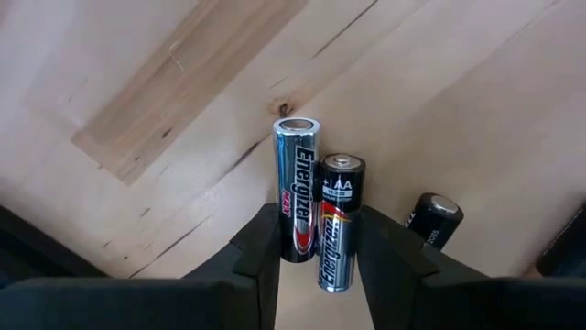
Is the fingertip distance to the silvery-grey battery at x=296, y=131 shorter than 0.7 inches? Yes or no?
No
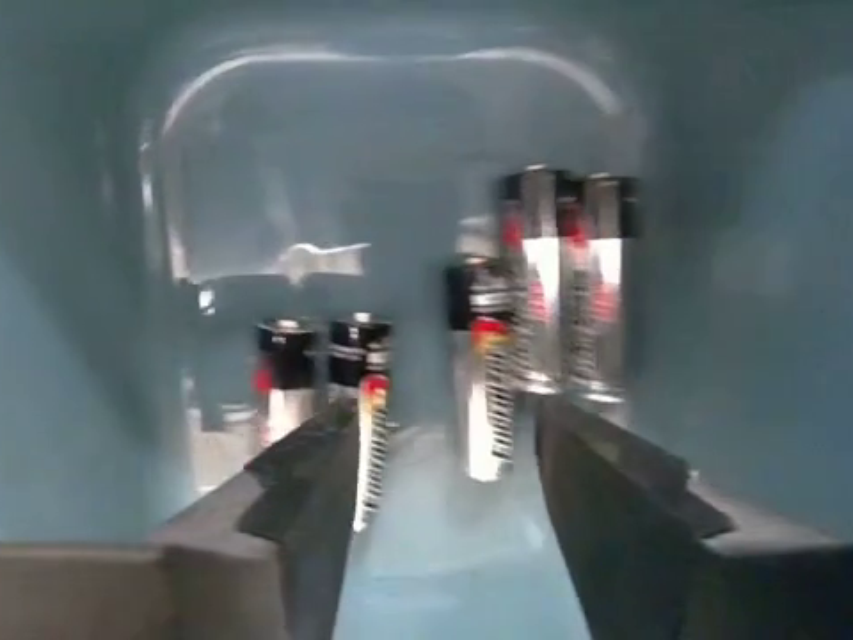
Is the fingertip distance to the silvery battery at x=480, y=301 shorter than 0.7 inches? Yes or no?
No
